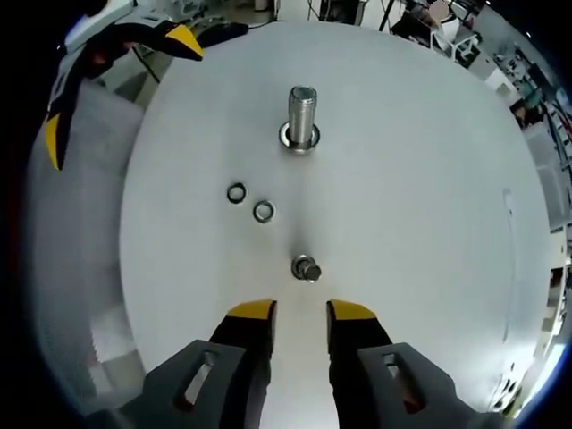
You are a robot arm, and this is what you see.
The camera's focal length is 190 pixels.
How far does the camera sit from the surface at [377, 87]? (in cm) around 19.4 centimeters
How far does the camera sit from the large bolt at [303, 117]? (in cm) around 12.1 centimeters
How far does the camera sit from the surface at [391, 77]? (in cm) around 20.3 centimeters
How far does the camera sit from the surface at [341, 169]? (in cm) around 16.5 centimeters
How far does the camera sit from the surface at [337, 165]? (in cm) around 16.6 centimeters
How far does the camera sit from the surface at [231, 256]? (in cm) around 14.8 centimeters
